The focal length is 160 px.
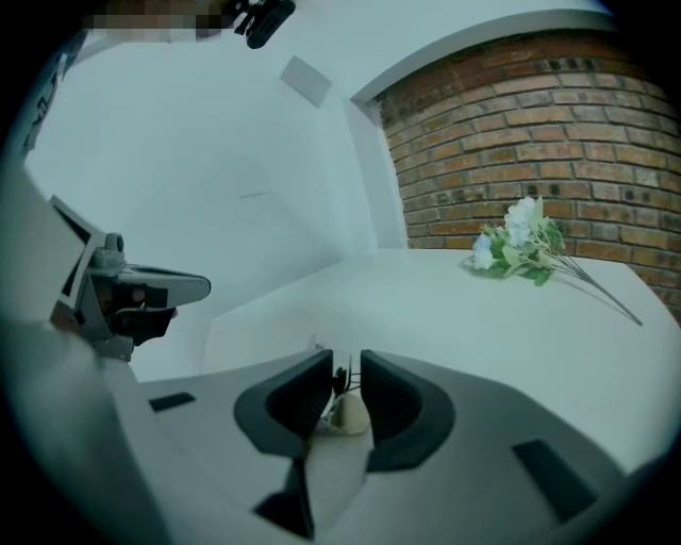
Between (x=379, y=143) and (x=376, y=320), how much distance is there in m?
0.747

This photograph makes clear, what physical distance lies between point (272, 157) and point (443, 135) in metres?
0.630

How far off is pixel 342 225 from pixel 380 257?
270mm

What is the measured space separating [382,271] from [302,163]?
0.528 meters

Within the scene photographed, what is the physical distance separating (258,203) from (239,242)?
0.468ft

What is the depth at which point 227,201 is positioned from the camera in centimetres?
41.9

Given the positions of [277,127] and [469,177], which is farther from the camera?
[277,127]

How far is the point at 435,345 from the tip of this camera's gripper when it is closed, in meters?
0.114

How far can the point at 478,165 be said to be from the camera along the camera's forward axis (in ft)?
1.274

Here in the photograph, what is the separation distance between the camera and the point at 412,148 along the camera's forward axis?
0.535 meters

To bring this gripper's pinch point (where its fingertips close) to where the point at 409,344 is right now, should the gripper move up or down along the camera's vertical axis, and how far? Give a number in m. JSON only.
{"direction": "down", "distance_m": 0.027}

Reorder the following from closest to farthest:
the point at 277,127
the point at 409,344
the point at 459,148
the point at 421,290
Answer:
the point at 409,344 < the point at 421,290 < the point at 459,148 < the point at 277,127

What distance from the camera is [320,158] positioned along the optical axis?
0.599m

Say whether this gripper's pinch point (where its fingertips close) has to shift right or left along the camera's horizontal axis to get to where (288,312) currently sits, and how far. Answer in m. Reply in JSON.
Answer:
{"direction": "left", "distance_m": 0.101}

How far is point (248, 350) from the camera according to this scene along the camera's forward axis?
20.9 cm

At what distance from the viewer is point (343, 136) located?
52.8cm

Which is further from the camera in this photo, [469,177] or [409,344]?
[469,177]

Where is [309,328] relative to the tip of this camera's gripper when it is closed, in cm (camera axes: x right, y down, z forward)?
(-4.6, 3.5, 13.2)

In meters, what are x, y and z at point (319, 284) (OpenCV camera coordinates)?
(-0.062, 0.034, 0.414)

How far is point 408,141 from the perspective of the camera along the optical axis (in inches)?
20.99

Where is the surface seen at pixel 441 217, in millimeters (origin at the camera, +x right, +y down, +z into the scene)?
(392, -217, 571)

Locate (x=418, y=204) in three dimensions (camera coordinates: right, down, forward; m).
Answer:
(0.323, -0.287, 0.624)

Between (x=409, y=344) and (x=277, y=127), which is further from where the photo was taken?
(x=277, y=127)

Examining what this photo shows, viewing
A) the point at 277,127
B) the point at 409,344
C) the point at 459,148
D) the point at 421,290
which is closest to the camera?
the point at 409,344

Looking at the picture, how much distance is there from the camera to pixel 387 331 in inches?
7.47

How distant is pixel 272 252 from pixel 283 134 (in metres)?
0.469

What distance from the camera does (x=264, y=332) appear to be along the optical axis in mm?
251
